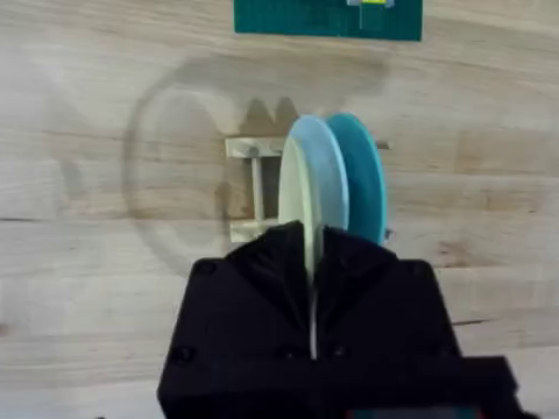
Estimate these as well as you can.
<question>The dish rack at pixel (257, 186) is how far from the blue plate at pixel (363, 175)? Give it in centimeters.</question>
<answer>Somewhere around 11.0 centimeters.</answer>
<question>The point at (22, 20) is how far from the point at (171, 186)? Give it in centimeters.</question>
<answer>Somewhere around 15.2 centimeters.</answer>
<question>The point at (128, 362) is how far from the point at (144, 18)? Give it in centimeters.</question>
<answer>Somewhere around 27.3 centimeters.</answer>
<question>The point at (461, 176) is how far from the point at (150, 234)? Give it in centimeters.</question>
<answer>Somewhere around 28.2 centimeters.</answer>
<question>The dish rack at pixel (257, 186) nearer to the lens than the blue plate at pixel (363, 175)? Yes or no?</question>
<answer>No.</answer>
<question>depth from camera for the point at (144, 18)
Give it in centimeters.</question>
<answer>Somewhere near 32.1 centimeters.</answer>
